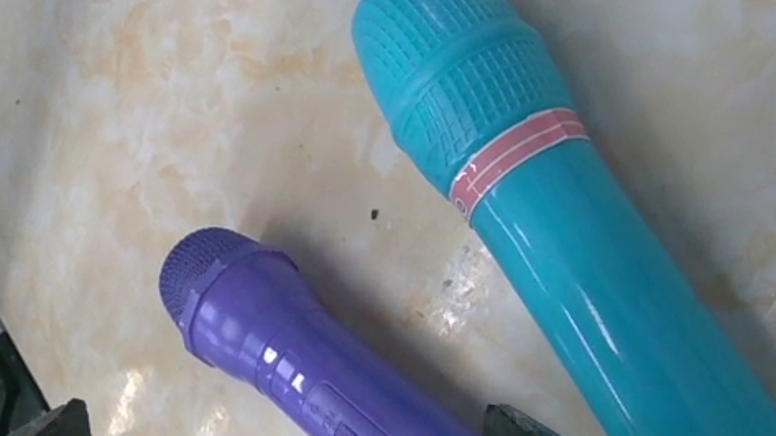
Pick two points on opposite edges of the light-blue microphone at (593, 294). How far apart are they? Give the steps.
True size ≈ 3.2 cm
Opposite edges: (542, 328), (663, 248)
Apparent size = √((663 − 542)² + (328 − 248)²) = 145 px
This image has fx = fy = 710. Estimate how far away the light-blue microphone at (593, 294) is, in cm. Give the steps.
Depth = focal length × true size / apparent size = 710 × 3.2 / 145 = 15.7 cm
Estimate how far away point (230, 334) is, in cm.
23.7
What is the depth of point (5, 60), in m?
0.474
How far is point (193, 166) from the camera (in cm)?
32.4
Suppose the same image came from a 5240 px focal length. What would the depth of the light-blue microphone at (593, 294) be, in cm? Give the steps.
Depth = focal length × true size / apparent size = 5240 × 3.2 / 145 = 115.6 cm
